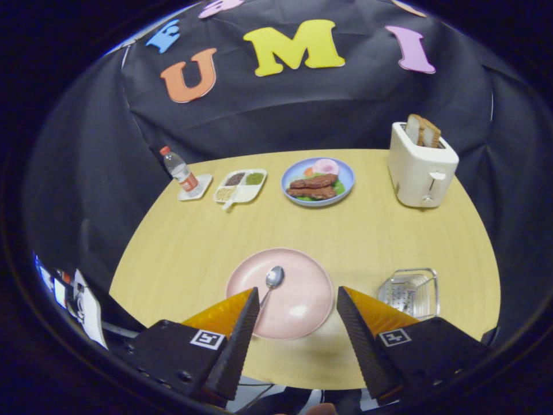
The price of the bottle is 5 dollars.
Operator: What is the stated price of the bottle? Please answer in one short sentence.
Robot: The stated price of the bottle is 5 dollars.
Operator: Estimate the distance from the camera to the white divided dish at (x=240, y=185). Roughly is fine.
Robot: The camera is separated from the white divided dish at (x=240, y=185) by 57 cm.
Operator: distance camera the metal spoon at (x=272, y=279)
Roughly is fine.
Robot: The metal spoon at (x=272, y=279) has a depth from the camera of 33 cm.
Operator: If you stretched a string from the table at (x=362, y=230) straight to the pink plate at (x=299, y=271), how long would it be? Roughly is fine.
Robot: The Euclidean distance from the table at (x=362, y=230) to the pink plate at (x=299, y=271) measures 17 cm.
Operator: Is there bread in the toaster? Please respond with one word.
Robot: Yes
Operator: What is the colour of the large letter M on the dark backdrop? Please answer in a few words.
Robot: It is yellow.
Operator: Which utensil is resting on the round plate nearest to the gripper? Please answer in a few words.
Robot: A metal spoon.
